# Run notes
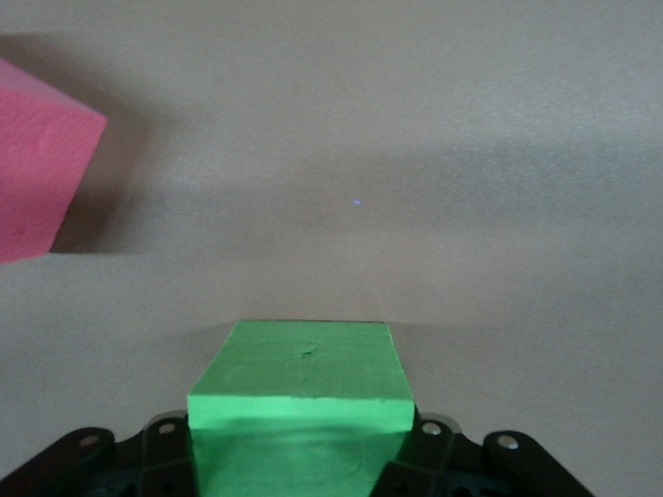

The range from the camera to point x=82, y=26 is 14.2 centimetres.
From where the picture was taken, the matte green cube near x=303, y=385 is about 11.2 centimetres away.
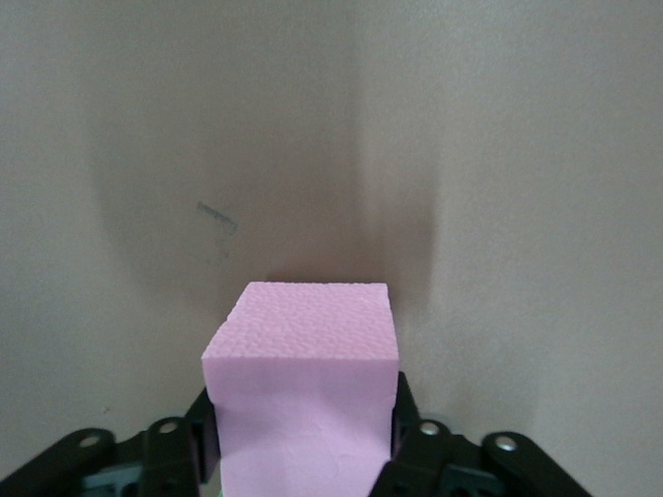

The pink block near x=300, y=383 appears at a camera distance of 11.8 centimetres.
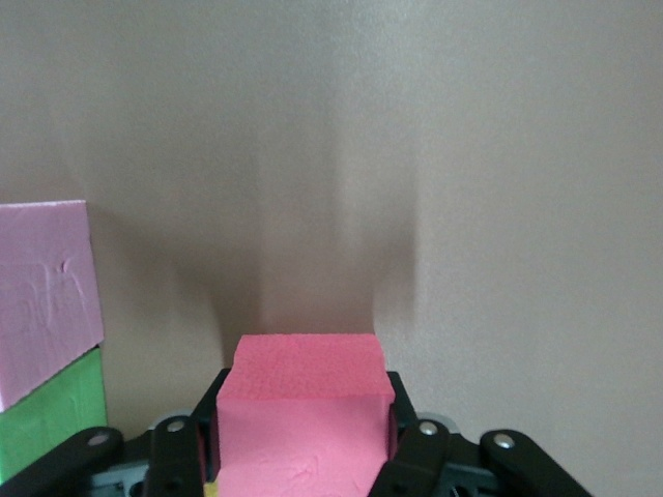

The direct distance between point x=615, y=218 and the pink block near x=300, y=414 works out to 15.9 centimetres.
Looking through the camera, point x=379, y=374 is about 14.0 centimetres away.
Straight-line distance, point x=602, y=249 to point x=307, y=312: 13.5 centimetres.
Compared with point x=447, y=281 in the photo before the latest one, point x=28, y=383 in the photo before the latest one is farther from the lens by 2.9 centimetres.
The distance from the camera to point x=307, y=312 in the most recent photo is 17.8 centimetres.
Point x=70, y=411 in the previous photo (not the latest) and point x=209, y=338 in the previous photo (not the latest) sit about 8.8 centimetres from each other.
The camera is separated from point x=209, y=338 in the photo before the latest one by 18.7 centimetres.
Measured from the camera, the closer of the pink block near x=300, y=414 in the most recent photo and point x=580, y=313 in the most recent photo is the pink block near x=300, y=414 in the most recent photo.
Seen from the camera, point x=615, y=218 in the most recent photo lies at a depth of 17.7 centimetres.
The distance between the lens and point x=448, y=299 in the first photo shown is 16.1 centimetres.
